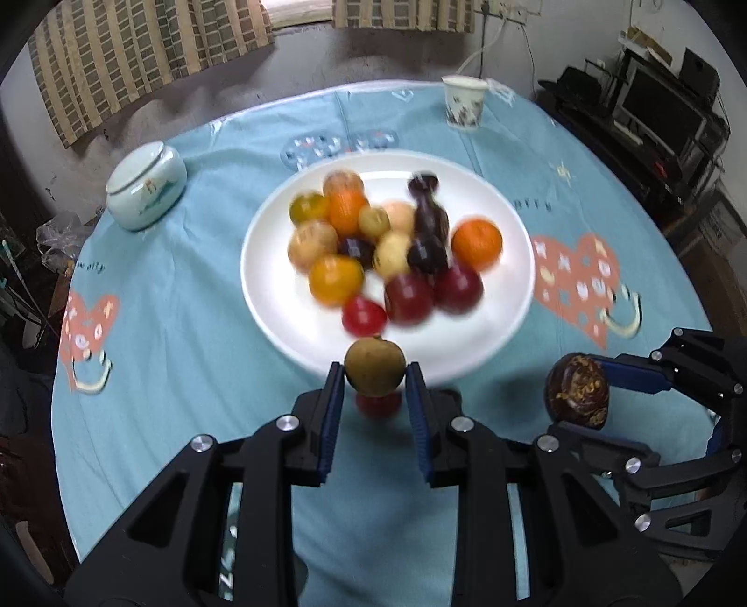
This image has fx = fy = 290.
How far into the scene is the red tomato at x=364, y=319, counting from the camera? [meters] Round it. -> 0.20 meters.
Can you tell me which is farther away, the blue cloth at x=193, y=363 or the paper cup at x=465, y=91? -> The paper cup.
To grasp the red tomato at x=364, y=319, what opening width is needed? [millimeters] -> 32 millimeters.
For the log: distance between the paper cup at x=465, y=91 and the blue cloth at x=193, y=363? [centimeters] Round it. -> 47 centimeters.
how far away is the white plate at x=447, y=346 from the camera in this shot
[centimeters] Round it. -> 21 centimeters.
